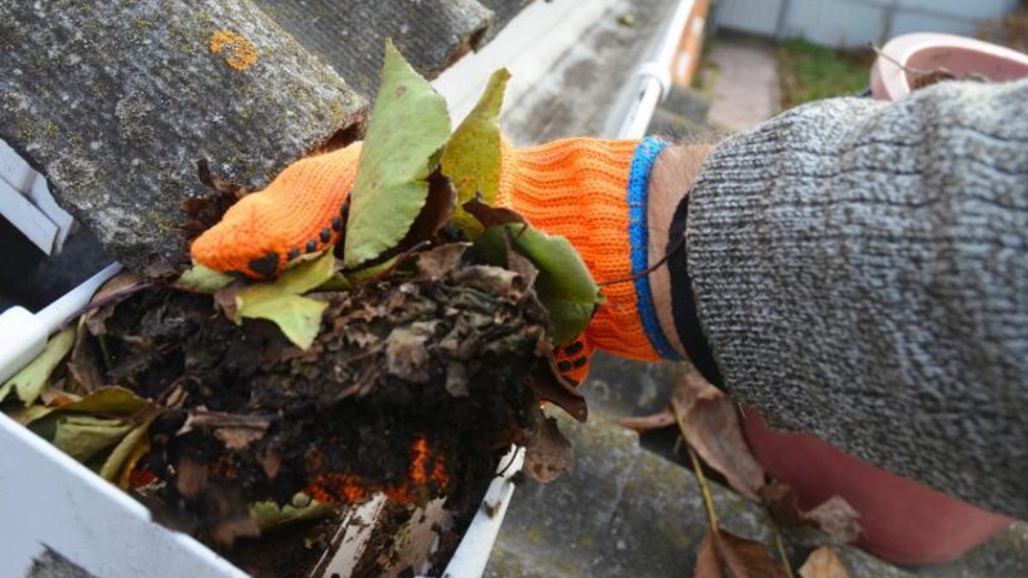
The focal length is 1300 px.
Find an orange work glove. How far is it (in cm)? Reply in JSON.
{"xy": [528, 188], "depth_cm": 59.1}
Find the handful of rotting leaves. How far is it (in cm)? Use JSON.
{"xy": [331, 348], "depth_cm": 46.6}
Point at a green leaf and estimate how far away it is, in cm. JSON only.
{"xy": [394, 161], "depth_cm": 49.8}
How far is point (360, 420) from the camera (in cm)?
47.2
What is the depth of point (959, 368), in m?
0.45
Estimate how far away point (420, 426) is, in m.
0.48
